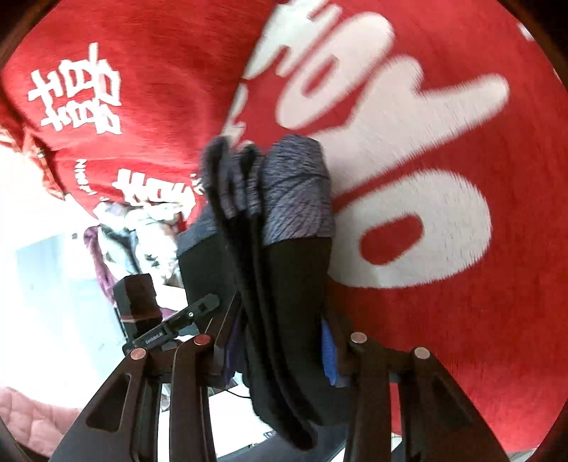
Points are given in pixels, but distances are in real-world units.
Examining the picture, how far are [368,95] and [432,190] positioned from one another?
0.076 meters

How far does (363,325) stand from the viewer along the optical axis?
0.472 feet

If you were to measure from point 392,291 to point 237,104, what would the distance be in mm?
311

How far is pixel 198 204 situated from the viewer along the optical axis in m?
0.613

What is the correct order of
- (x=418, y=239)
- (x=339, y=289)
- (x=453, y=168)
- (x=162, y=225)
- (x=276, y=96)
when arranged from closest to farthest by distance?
(x=453, y=168) < (x=418, y=239) < (x=339, y=289) < (x=276, y=96) < (x=162, y=225)

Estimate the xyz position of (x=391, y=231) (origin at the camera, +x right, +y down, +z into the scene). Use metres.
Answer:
(0.067, -0.006, 0.118)

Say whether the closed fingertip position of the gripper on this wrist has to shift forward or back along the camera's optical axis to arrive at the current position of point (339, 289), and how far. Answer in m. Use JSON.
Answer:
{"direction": "forward", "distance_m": 0.033}

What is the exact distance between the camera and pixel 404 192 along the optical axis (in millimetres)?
107

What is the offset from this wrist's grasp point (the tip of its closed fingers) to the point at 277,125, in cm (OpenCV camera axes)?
(-0.2, -15.8, 7.8)

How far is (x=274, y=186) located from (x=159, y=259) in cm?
77.8

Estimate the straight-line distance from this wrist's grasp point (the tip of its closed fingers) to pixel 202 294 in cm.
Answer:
14.9

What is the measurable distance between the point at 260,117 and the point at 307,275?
21.3 cm

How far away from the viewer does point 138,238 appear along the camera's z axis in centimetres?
71.7

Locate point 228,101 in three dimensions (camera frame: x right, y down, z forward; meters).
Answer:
(-0.077, -0.215, 0.279)

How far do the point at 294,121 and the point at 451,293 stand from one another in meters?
0.186

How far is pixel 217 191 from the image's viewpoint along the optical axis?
0.111 m

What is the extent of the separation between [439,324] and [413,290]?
27mm

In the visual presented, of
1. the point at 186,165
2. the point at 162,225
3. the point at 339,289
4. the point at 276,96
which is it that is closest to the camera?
the point at 339,289

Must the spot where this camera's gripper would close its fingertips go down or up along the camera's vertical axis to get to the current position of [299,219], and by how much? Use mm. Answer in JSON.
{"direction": "up", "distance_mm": 48}

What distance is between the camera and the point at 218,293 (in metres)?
0.225

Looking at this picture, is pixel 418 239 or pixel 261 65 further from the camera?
pixel 261 65

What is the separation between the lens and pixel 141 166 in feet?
1.746

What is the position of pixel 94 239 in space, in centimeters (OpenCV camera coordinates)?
(-89.4, -1.4, 78.9)

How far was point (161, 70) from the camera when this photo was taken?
194mm

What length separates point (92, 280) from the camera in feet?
8.301

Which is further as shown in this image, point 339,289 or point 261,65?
point 261,65
